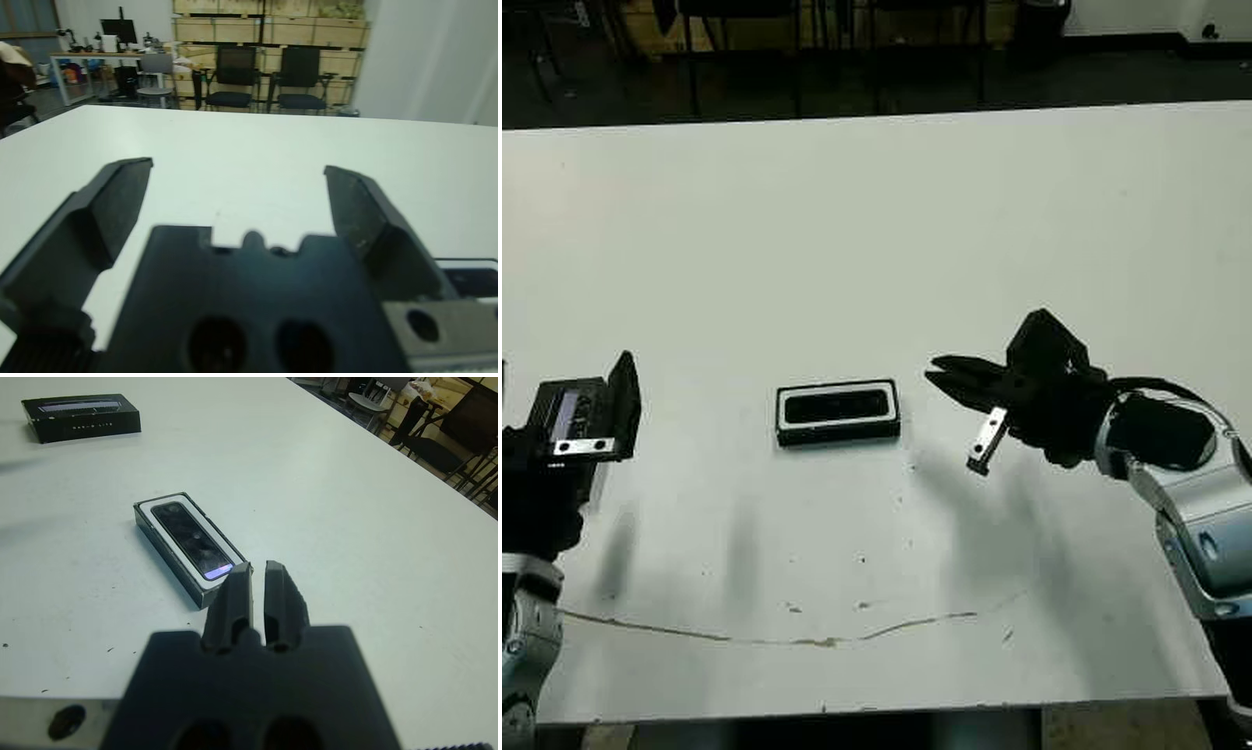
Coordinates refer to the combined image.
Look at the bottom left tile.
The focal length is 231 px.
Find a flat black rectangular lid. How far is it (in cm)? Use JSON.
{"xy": [81, 416], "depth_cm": 24.4}
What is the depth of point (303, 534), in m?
0.260
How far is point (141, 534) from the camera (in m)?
0.202
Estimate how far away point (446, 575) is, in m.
0.283
